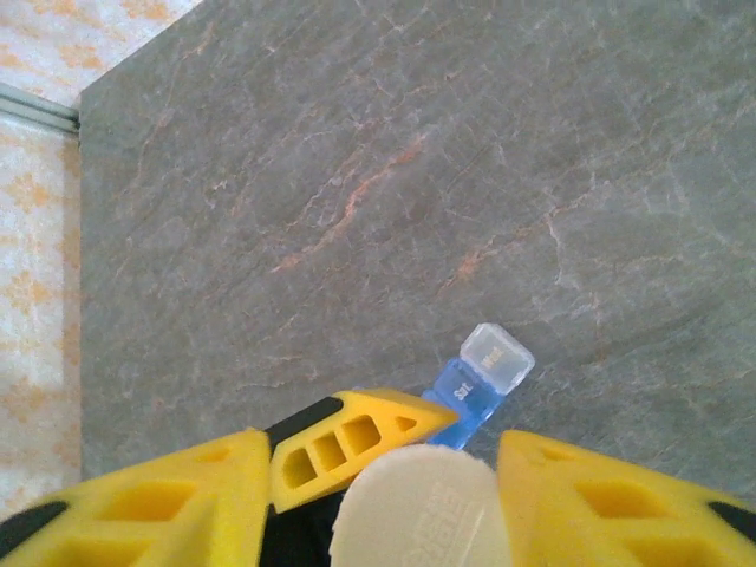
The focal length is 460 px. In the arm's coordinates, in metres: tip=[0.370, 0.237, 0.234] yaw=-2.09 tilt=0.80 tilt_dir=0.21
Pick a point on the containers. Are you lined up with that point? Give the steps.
Containers: at (478, 380)
Spot straight below the gripper: (391, 450)
Gap right in the picture ≈ -0.060 m (as if seen from straight overhead; perspective puts the point's pixel right of the landing spot)
Gap up in the picture ≈ -0.006 m (as if seen from straight overhead; perspective puts the point's pixel above the landing spot)
Picture right, in the arm's axes = (cos(yaw), sin(yaw)) = (cos(-2.09), sin(-2.09)) = (-0.496, -0.868)
Picture up, in the arm's axes = (-sin(yaw), cos(yaw)) = (0.868, -0.496)
Move = gap right * picture right + gap up * picture up = -0.060 * (-0.496, -0.868) + (-0.006) * (0.868, -0.496) = (0.025, 0.055) m
New position = tip + move = (0.370, 0.237) + (0.025, 0.055) = (0.395, 0.292) m
Length of the move = sqrt(0.025^2 + 0.055^2) = 0.060 m
Lined up (within 0.02 m)? 0.060 >= 0.02, so no
